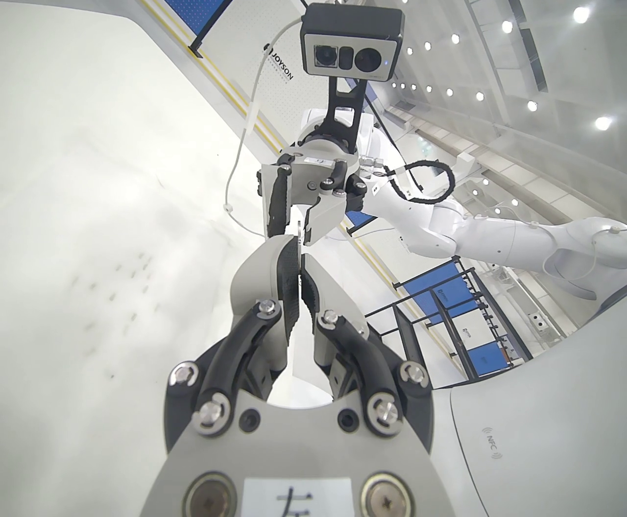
How much distance separates the camera from the spot at <102, 140>? In cm, please. No need to be exact. Don't use digits.
twenty-six centimetres
Give me the depth of the spot at <203, 31>. In cm, please. No need to be exact. Don't use digits.
one hundred ninety-nine centimetres
Depth to the spot at <500, 128>, please. In cm, please. No need to be exact. Don't use digits.
four hundred sixty centimetres
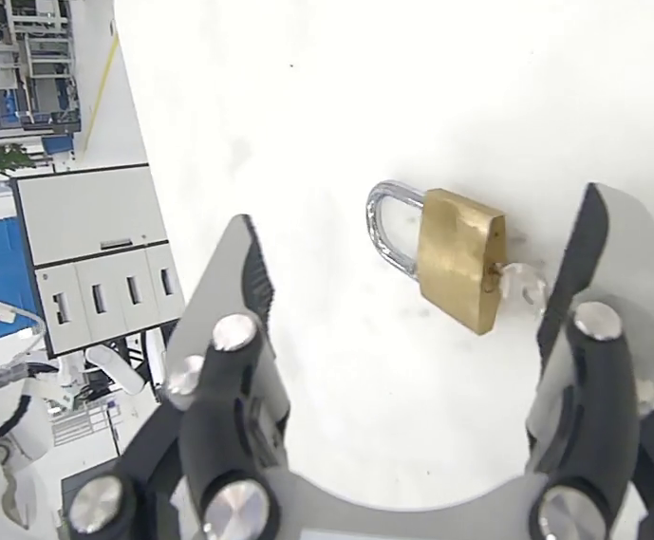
How much distance separates the camera from the spot at <302, 317>? In cm, please. No need to be exact. Don't use digits.
thirty centimetres
Give me the depth of the spot at <520, 163>. In cm, please. No need to be exact. Don't use digits.
thirteen centimetres
Depth to the spot at <365, 260>, please. In cm, please. No need to be exact. Don't use digits.
twenty-two centimetres
